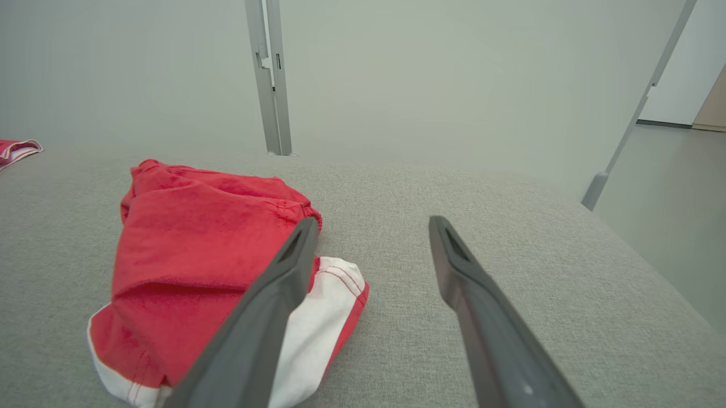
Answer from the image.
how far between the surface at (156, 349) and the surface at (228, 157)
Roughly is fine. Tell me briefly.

Looks like 377 mm.

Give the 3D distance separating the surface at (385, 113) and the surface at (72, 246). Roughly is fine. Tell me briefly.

I'd say 677 mm.

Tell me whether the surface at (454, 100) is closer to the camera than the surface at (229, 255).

Nope.

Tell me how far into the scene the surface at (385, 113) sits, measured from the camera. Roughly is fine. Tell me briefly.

Its depth is about 765 mm.

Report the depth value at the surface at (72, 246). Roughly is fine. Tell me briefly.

Roughly 258 mm.

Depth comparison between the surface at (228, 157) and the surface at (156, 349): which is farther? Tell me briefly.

The surface at (228, 157), I'd say.

